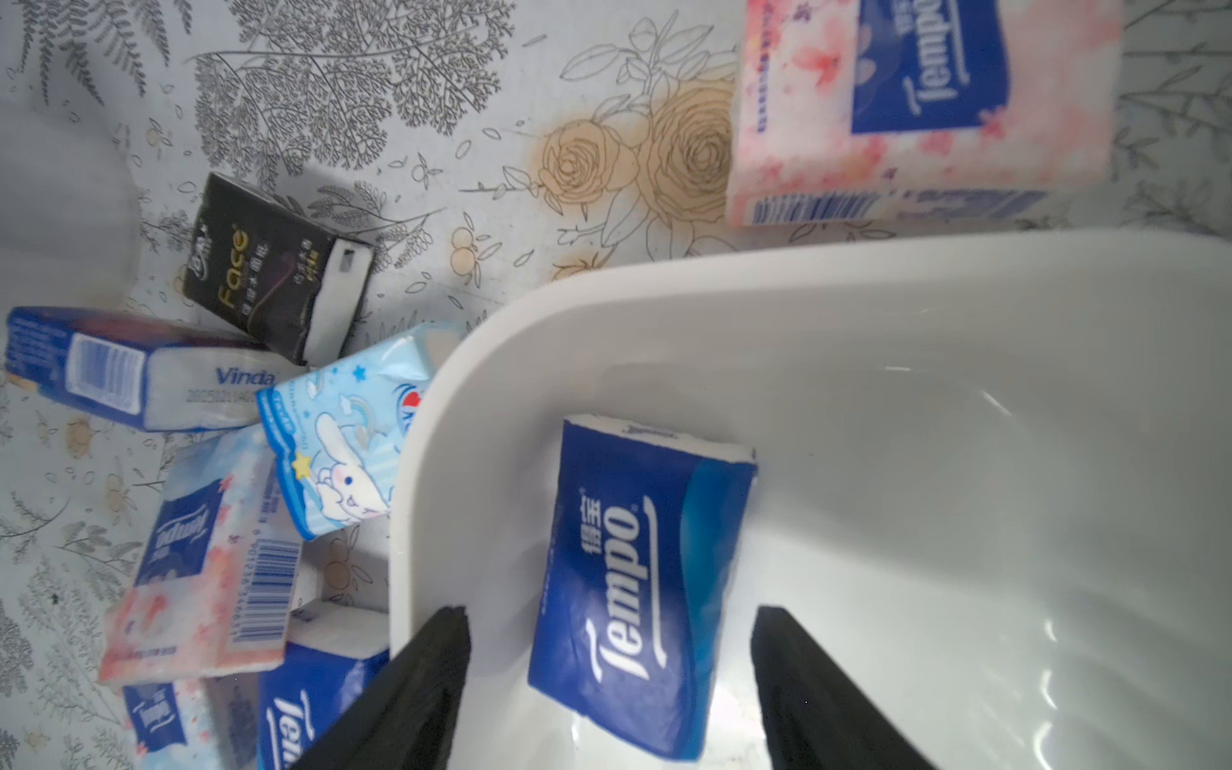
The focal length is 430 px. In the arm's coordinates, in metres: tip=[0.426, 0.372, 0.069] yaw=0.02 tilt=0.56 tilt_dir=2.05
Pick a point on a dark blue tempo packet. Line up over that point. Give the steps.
Dark blue tempo packet: pixel (652, 490)
Going straight down, the gripper lands at: (626, 604)
Gap right in the picture ≈ 0.007 m
Gap up in the picture ≈ 0.027 m
Picture right, in the arm's axes = (cos(yaw), sin(yaw)) = (cos(0.02), sin(0.02)) = (1.000, 0.020)
Picture up, in the arm's axes = (-sin(yaw), cos(yaw)) = (-0.020, 1.000)
Move = gap right × picture right + gap up × picture up = 0.007 × (1.000, 0.020) + 0.027 × (-0.020, 1.000) = (0.006, 0.027) m
New position = tip + move = (0.426, 0.372) + (0.006, 0.027) = (0.432, 0.399) m
Length of the move = √(0.006² + 0.027²) = 0.028 m
Lined up before the move (within 0.02 m)? 0.028 ≥ 0.02, so no
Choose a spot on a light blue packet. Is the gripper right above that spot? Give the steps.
Light blue packet: pixel (335, 415)
Going straight down, the gripper lands at: (626, 604)
Gap right in the picture ≈ -0.095 m
Gap up in the picture ≈ 0.042 m
Picture right, in the arm's axes = (cos(yaw), sin(yaw)) = (cos(0.02), sin(0.02)) = (1.000, 0.020)
Picture up, in the arm's axes = (-sin(yaw), cos(yaw)) = (-0.020, 1.000)
Move = gap right × picture right + gap up × picture up = -0.095 × (1.000, 0.020) + 0.042 × (-0.020, 1.000) = (-0.096, 0.040) m
New position = tip + move = (0.426, 0.372) + (-0.096, 0.040) = (0.330, 0.412) m
Length of the move = √((-0.096)² + 0.040²) = 0.104 m
Lined up (within 0.02 m)? 0.104 ≥ 0.02, so no
